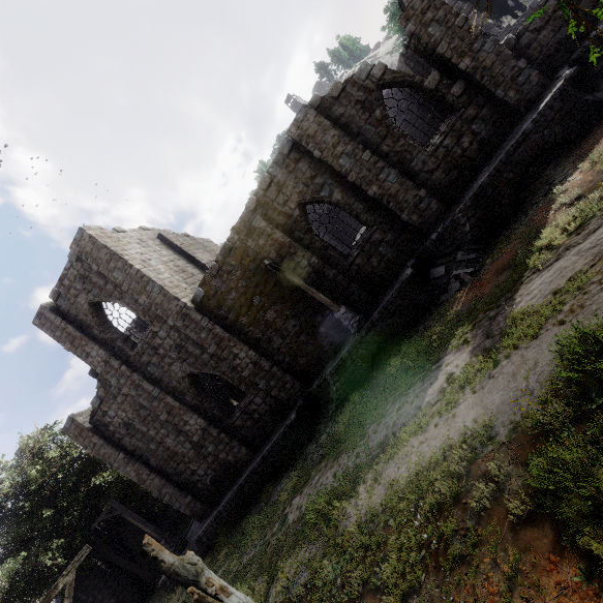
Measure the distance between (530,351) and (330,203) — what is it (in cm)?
982

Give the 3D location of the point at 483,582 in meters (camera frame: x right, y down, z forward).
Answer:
(2.48, 3.81, 4.48)

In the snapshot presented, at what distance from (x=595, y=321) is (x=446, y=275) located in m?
6.72

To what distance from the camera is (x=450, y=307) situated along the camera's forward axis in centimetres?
1077

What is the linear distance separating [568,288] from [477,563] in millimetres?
5183

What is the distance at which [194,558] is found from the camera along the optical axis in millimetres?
6548

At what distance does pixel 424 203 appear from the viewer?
42.4ft

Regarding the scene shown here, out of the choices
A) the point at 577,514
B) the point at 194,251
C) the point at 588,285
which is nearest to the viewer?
the point at 577,514

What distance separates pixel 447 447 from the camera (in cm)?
663

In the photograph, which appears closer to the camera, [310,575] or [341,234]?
[310,575]

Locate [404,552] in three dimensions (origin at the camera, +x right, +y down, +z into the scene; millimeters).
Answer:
(1865, 4508, 5969)

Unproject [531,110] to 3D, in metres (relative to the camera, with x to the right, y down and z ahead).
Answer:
(8.23, -6.86, 11.46)

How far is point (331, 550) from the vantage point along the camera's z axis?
7906 mm

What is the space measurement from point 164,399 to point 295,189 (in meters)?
12.1

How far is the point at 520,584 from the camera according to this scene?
4.05m

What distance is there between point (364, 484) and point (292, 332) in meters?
8.02

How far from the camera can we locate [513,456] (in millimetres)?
5212

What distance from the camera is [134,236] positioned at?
739 inches

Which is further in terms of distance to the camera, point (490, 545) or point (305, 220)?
point (305, 220)

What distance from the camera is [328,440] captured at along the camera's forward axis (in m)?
12.4

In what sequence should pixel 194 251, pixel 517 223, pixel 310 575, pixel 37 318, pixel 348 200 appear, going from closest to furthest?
pixel 310 575 < pixel 517 223 < pixel 348 200 < pixel 37 318 < pixel 194 251

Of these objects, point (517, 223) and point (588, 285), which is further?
point (517, 223)

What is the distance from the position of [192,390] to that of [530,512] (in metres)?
15.2
